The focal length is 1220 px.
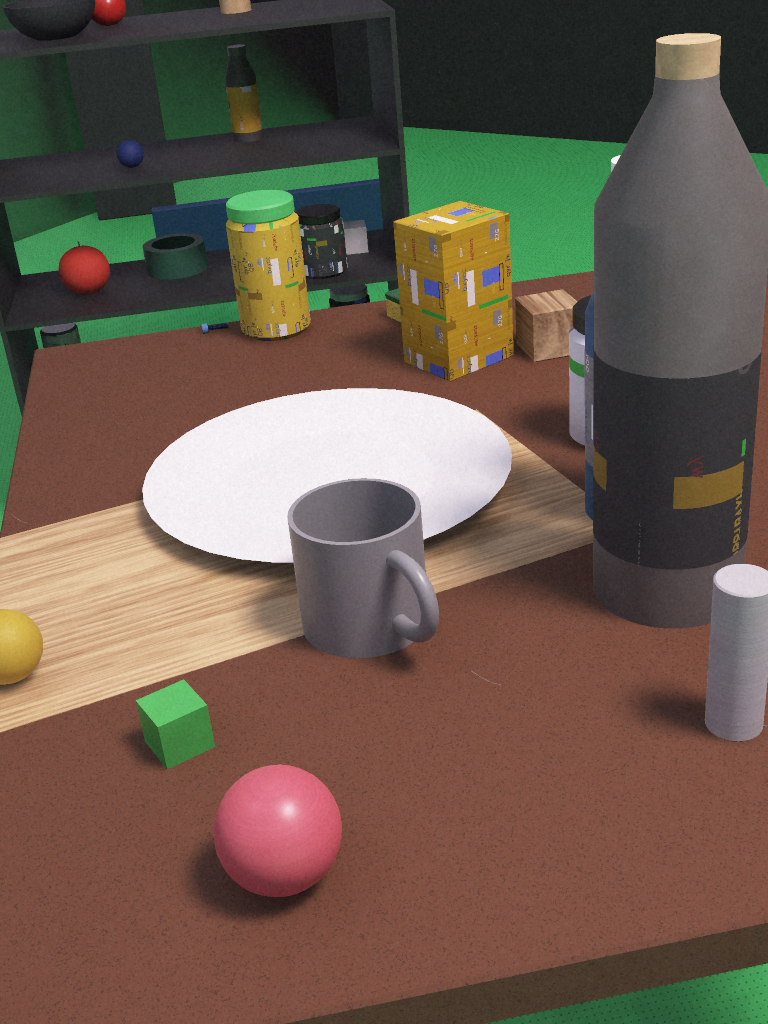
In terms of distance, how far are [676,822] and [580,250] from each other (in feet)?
9.660

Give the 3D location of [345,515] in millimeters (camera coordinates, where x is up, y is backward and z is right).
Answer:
(-2, -731, -23)

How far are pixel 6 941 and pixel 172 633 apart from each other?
0.758ft

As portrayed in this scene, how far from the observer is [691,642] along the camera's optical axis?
0.683 meters

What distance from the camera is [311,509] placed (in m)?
0.716

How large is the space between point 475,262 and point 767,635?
0.500m

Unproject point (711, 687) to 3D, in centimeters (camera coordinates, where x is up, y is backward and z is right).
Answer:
(-8.7, -60.3, 16.2)

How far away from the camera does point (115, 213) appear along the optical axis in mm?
4014

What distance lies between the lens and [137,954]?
20.60 inches

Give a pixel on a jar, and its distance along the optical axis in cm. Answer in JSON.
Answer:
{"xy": [267, 265], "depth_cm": 109.5}

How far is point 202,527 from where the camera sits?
815 millimetres

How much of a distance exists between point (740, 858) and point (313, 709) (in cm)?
23.3

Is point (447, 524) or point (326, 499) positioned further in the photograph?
point (447, 524)

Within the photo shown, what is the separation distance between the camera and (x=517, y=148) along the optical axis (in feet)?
14.456

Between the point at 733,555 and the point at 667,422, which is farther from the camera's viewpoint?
the point at 733,555

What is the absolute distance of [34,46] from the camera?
1.796m

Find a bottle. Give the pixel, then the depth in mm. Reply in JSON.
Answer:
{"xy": [676, 346], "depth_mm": 611}

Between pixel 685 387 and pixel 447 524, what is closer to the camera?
pixel 685 387

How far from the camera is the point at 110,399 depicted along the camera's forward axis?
1049mm
